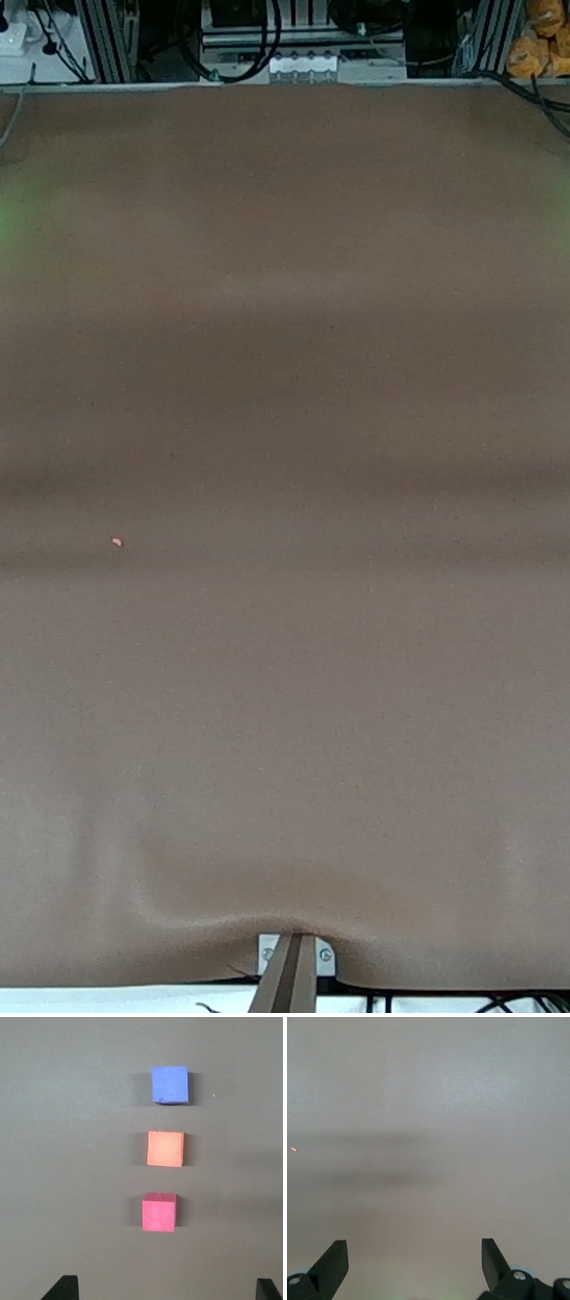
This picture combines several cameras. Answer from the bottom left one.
> displacement to the orange block at (165, 1148), fingertip origin, gripper axes
[a] 2.8 cm left, then 8.8 cm down, then 39.0 cm forward [b] 2.8 cm right, then 8.8 cm up, then 39.0 cm forward [c] 2.8 cm right, then 8.8 cm down, then 39.0 cm forward [d] 2.8 cm left, then 8.8 cm up, then 39.0 cm forward
[d] 2.8 cm left, then 8.8 cm up, then 39.0 cm forward
> What is the distance that the fingertips are from the purple cube at (170, 1085)?
[a] 85.2 cm [b] 42.0 cm
[b] 42.0 cm
> Relative to the hand, does the pinkish-red cube at (159, 1212) fall on the left or right?
[a] right [b] left
[b] left
